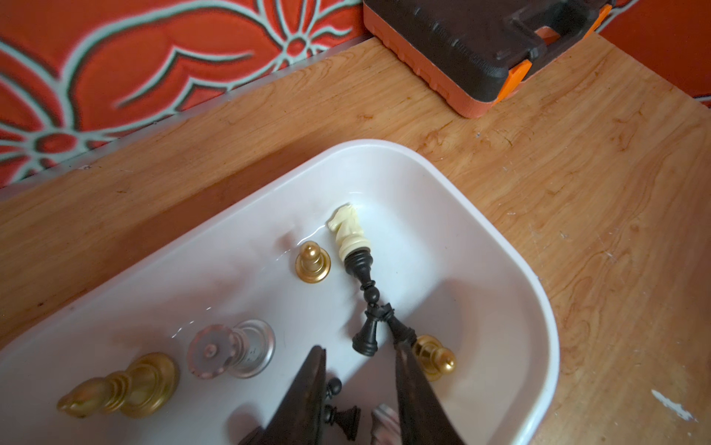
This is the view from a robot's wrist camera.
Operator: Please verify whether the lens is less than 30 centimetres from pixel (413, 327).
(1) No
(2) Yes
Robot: (2)
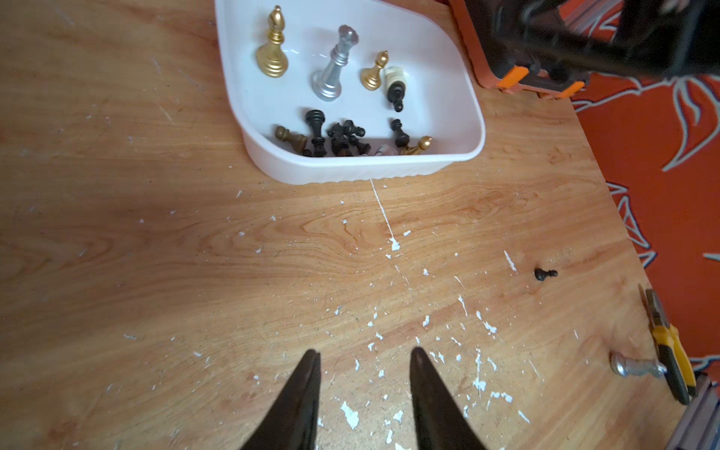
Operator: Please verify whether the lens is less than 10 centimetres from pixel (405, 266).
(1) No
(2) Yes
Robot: (1)
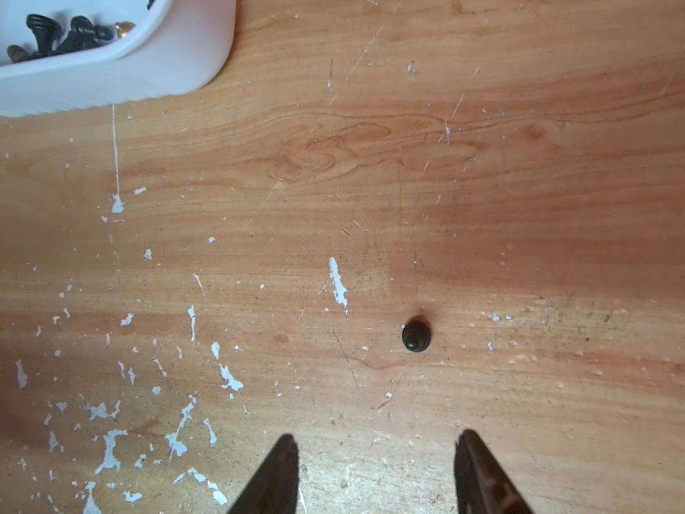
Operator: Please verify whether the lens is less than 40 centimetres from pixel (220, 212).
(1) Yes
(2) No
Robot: (1)
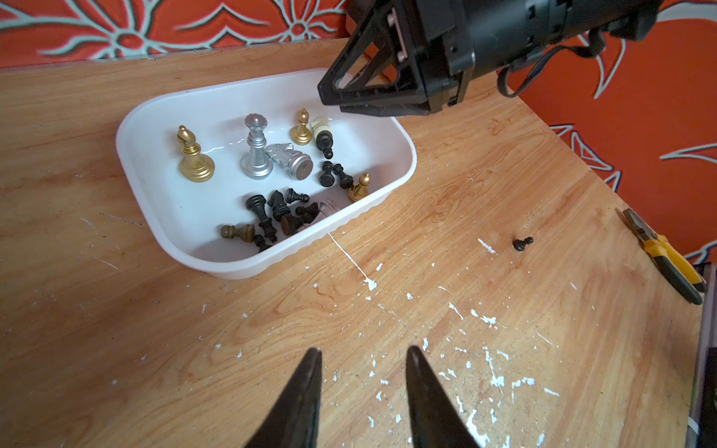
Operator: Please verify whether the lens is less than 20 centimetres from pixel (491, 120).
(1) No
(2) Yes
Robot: (1)
